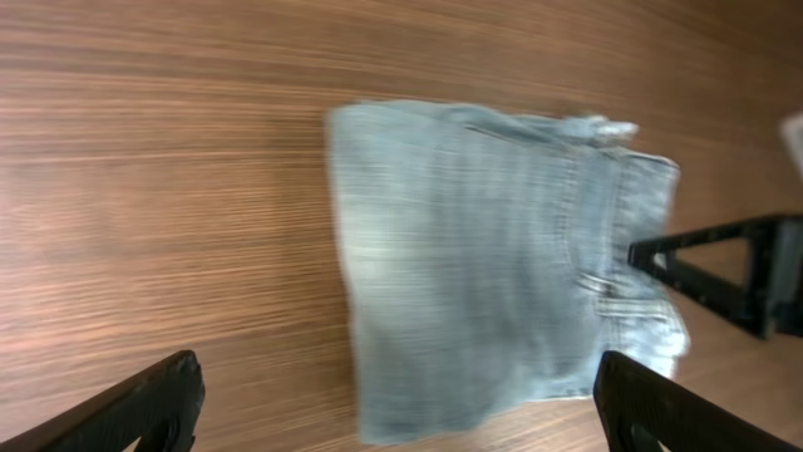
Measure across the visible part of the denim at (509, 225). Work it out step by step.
Physical size ≈ 21.8 cm
Opposite edges: (497, 112), (529, 400)
Size in the image = √((529 − 497)² + (400 − 112)²) = 290 px
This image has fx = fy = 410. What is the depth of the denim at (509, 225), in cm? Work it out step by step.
Depth = focal length × physical size / size in the image = 410 × 21.8 / 290 = 30.8 cm
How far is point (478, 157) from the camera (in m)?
0.296
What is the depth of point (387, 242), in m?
0.271
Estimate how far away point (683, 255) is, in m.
0.429
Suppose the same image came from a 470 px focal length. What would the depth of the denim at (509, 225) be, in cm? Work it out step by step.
Depth = focal length × physical size / size in the image = 470 × 21.8 / 290 = 35.3 cm
